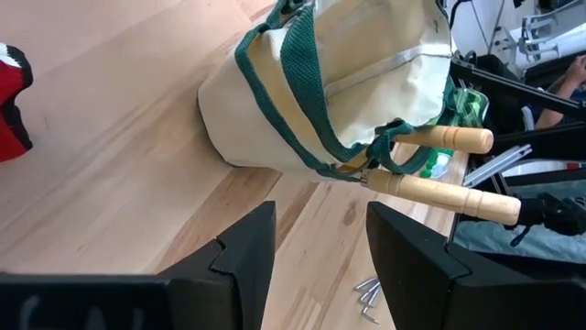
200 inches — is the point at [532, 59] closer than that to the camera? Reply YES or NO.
YES
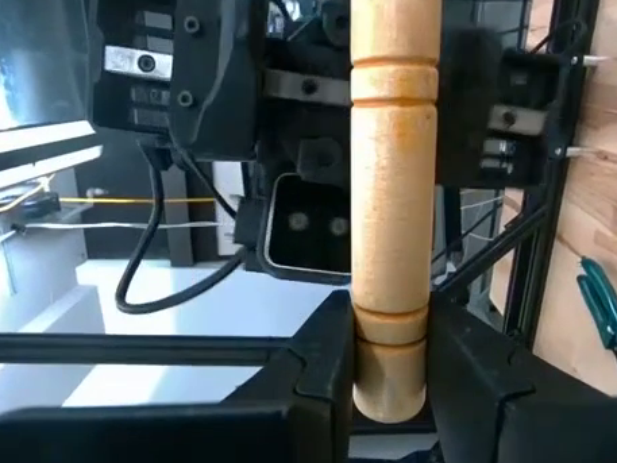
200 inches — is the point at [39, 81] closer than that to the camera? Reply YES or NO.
YES
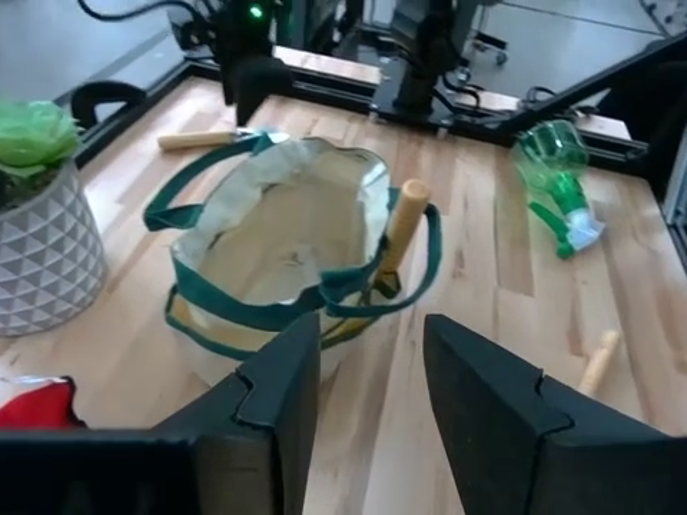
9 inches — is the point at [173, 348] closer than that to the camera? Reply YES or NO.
NO
